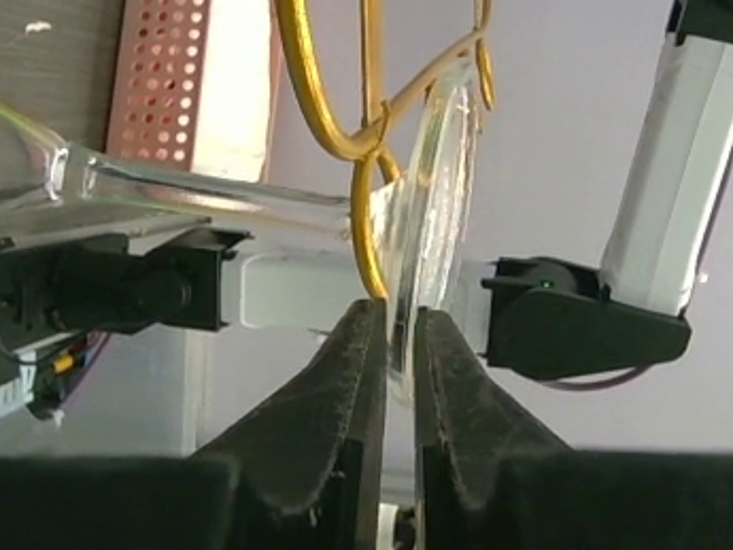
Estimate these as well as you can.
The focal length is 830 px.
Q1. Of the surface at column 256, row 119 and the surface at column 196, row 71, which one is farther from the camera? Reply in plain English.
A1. The surface at column 256, row 119 is farther.

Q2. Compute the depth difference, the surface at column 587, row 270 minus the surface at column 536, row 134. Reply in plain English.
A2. Just about -29.9 cm.

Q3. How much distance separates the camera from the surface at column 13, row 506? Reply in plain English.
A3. Depth: 3.4 cm.

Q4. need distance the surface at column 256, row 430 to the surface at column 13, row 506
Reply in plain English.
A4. Estimated: 5.4 cm.

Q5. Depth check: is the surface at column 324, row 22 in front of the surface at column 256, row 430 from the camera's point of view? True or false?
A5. False

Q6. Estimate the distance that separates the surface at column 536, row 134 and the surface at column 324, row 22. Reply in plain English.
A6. Estimated: 26.6 cm.

